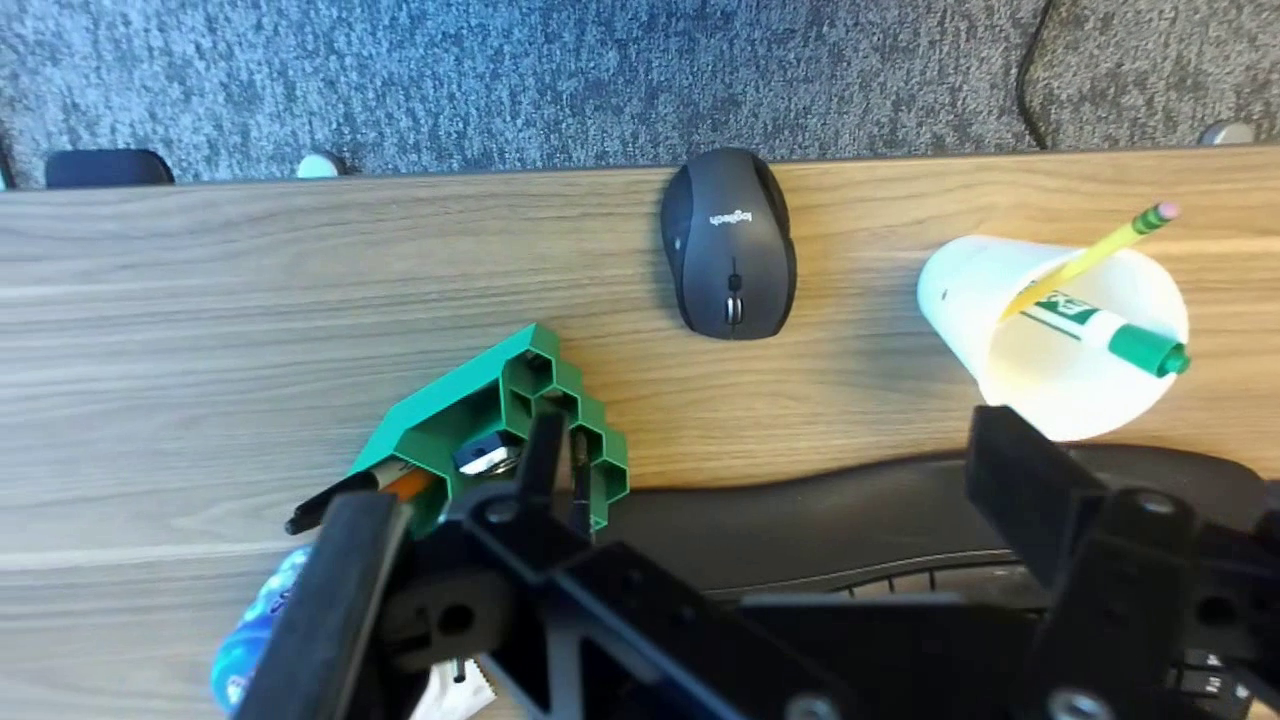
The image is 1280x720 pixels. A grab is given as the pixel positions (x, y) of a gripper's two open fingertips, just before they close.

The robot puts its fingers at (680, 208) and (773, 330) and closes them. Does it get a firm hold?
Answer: No

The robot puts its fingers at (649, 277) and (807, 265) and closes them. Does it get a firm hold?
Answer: Yes

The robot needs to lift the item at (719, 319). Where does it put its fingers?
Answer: [[647, 260], [803, 235]]

